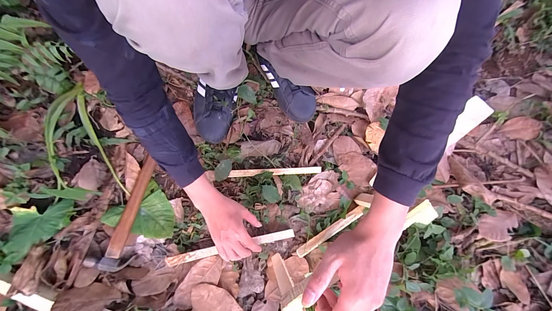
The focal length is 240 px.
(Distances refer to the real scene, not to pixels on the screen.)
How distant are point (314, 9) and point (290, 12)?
2.66 inches

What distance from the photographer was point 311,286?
0.295m

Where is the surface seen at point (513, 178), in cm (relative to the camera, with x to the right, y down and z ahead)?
(56.8, 5.5, 58.2)

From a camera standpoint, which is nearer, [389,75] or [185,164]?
[389,75]

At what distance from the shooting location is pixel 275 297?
551mm

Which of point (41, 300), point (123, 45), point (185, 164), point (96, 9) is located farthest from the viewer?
point (41, 300)

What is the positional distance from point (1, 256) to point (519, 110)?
1.223 metres

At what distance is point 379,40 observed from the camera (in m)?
0.236

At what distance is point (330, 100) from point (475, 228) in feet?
1.461

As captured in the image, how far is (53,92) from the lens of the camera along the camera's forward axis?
51.8cm

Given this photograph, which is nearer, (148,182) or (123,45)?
(123,45)

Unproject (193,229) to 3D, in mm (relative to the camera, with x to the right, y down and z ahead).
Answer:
(-200, 178, 586)

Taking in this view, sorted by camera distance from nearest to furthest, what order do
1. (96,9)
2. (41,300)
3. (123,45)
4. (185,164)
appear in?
(96,9), (123,45), (185,164), (41,300)

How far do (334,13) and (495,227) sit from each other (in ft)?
2.008

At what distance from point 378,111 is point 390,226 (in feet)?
1.339

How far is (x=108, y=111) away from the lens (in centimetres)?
56.0

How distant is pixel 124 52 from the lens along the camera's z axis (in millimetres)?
321

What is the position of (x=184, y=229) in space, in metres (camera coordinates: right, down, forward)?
(-0.220, 0.179, 0.586)

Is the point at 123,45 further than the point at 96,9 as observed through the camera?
Yes

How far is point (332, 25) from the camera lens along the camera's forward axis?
271 mm

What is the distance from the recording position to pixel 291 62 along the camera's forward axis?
0.475 meters

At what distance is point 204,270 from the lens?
1.830 feet

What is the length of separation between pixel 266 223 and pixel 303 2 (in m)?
0.466
